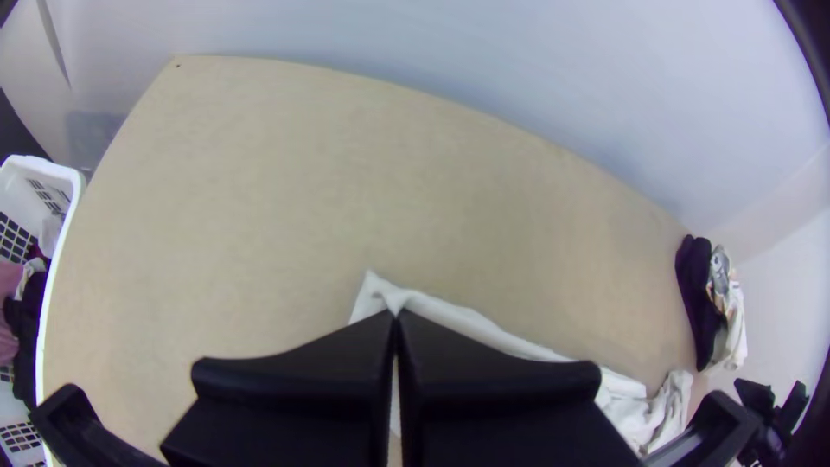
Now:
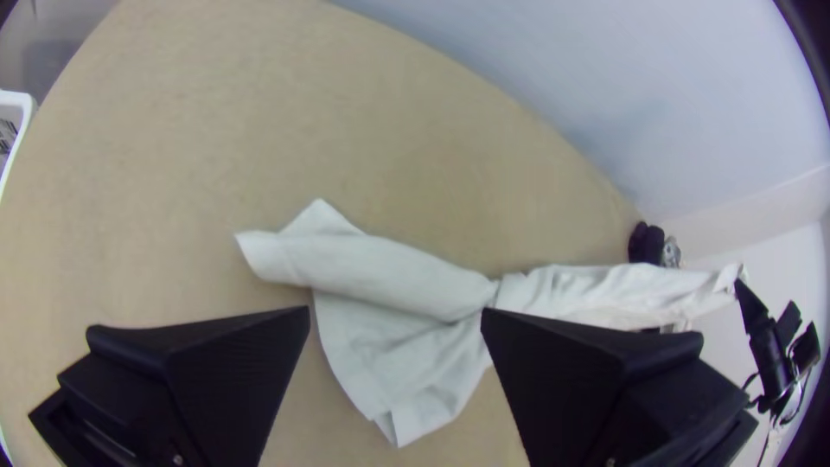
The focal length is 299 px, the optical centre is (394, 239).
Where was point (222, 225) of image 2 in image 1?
[264, 287]
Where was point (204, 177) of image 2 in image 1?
[246, 246]
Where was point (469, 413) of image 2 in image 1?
hidden
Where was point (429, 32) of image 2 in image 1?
[444, 83]
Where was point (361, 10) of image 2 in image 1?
[377, 72]
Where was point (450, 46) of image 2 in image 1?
[466, 93]
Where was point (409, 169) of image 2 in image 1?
[432, 224]
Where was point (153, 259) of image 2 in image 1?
[206, 315]
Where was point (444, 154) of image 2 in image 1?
[467, 204]
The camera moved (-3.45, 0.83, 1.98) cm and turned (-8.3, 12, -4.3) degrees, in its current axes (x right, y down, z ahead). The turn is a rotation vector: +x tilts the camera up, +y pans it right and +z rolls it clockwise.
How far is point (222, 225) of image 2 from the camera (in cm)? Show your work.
Same point in image 1: (264, 287)
Lens distortion: too large to triangulate
Depth ≈ 18.5 cm
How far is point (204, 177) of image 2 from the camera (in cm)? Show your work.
Same point in image 1: (246, 246)
Lens distortion: too large to triangulate
Depth ≈ 18.3 cm
